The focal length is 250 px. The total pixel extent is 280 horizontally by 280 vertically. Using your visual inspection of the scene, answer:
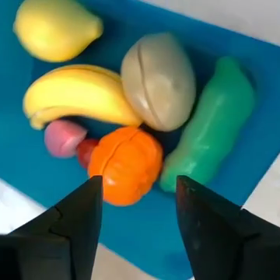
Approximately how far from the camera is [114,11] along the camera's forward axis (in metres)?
0.171

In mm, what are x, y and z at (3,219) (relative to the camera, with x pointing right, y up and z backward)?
(-157, -92, -274)

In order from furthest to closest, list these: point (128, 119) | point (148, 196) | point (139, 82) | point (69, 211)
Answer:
point (148, 196) > point (128, 119) > point (139, 82) > point (69, 211)

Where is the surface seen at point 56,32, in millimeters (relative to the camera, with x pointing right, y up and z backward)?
(-50, 64, -146)

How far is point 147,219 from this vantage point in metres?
0.190

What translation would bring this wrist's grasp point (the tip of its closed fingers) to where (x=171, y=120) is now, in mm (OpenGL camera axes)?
(17, 31, -29)

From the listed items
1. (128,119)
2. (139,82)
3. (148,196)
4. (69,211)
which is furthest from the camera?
(148,196)

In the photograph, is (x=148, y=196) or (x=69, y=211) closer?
(x=69, y=211)

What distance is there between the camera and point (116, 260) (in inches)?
9.00

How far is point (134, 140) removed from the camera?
0.153 m

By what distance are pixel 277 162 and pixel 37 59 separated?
0.608 feet

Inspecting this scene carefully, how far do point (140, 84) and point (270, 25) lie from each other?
0.266 feet

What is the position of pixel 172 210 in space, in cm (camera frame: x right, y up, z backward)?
(2.4, -5.3, -19.1)

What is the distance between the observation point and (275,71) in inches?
5.92

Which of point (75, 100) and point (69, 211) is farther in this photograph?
point (75, 100)

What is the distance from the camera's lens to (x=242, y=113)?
139mm

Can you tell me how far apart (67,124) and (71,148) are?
0.020 meters

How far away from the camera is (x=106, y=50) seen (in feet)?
0.589

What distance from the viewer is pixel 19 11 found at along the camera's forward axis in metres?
0.150

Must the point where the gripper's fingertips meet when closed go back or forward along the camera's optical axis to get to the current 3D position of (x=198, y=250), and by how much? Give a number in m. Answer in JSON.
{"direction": "back", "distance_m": 0.029}

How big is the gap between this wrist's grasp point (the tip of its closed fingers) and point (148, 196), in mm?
87

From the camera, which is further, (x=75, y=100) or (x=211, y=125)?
(x=75, y=100)

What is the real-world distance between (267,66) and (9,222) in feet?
0.941

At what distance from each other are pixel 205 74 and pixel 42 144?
136 mm

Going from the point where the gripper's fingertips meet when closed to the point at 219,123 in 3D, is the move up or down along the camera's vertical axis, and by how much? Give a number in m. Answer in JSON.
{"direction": "up", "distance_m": 0.029}

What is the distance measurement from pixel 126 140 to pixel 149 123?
0.72 inches

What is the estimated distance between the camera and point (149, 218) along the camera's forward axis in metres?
0.190
